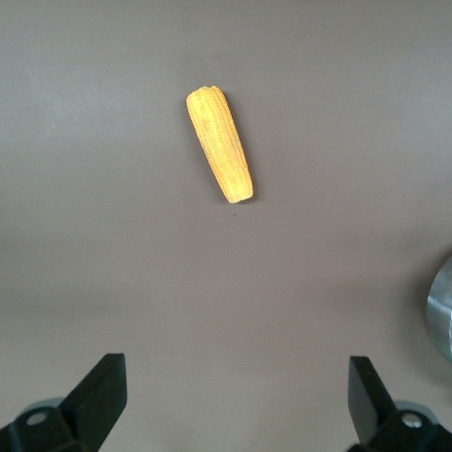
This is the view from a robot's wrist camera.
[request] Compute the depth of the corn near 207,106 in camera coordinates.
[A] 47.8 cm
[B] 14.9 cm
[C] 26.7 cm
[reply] A
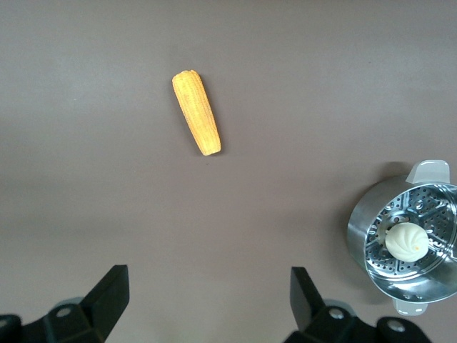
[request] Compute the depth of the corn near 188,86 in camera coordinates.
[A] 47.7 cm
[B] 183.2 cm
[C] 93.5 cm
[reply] A
